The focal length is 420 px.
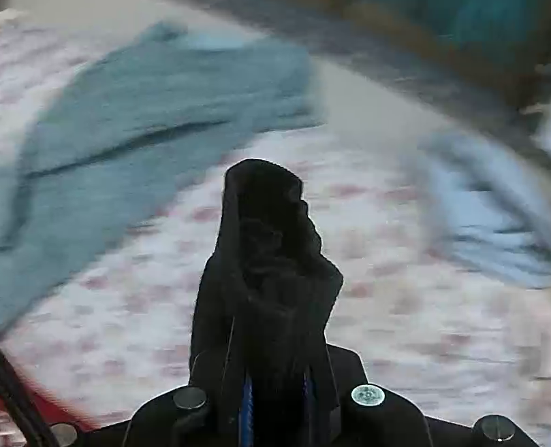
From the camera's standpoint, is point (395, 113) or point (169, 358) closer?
point (169, 358)

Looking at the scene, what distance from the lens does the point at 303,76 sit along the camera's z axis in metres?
0.68

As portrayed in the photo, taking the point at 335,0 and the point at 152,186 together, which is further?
the point at 335,0

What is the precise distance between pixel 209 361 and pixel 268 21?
2.742 ft

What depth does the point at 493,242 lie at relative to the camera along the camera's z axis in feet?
1.92

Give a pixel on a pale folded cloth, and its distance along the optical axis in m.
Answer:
[489, 214], 0.599 m

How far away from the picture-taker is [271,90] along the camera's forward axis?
62.9cm

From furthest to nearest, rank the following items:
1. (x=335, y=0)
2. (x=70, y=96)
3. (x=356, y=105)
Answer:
(x=335, y=0) → (x=356, y=105) → (x=70, y=96)

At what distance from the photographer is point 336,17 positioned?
0.86 m

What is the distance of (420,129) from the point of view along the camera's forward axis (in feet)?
2.57

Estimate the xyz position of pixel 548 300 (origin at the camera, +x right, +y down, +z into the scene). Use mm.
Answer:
(473, 137, 609)

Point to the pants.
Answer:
(264, 262)

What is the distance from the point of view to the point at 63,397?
0.62m

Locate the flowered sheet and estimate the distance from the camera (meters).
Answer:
(134, 315), 0.640 meters

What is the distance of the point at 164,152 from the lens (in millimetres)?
604

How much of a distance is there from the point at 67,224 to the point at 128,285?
14.2cm

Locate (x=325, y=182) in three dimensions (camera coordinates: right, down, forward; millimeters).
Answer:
(75, -61, 625)

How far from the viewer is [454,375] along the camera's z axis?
0.62 meters

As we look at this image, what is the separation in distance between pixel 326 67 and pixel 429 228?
385 millimetres

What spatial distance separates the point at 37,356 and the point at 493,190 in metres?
0.82

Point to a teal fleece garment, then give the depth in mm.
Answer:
(142,140), 590 mm
